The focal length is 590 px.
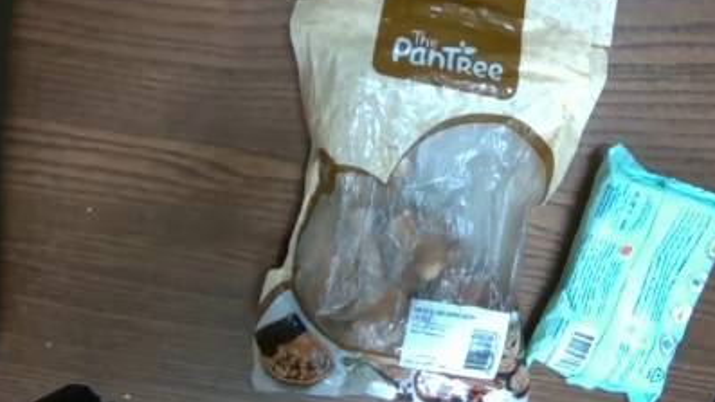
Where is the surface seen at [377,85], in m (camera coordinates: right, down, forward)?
(0.010, -0.054, 0.277)

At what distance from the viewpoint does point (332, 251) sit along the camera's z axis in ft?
0.94

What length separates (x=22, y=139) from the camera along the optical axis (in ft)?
1.04

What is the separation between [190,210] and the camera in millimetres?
319

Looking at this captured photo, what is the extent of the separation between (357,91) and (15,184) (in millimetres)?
191

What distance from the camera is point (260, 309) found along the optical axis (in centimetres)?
30.2

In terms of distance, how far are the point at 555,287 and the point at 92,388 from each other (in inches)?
10.22

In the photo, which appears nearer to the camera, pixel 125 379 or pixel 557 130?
pixel 557 130

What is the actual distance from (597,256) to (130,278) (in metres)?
0.25

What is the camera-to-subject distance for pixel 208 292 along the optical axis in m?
0.32

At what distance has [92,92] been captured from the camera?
31.4cm

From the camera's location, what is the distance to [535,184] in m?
0.28

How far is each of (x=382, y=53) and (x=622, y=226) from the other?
0.15 m

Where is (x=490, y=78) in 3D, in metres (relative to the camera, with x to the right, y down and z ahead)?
(0.064, -0.059, 0.279)

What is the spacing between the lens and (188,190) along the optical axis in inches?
12.52

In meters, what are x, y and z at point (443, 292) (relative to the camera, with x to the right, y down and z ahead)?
(0.042, 0.045, 0.284)

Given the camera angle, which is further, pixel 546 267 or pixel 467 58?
pixel 546 267

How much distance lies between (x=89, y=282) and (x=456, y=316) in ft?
0.65

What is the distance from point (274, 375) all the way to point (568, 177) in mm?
186

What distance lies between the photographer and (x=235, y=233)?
12.58 inches

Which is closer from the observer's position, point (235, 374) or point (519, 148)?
point (519, 148)
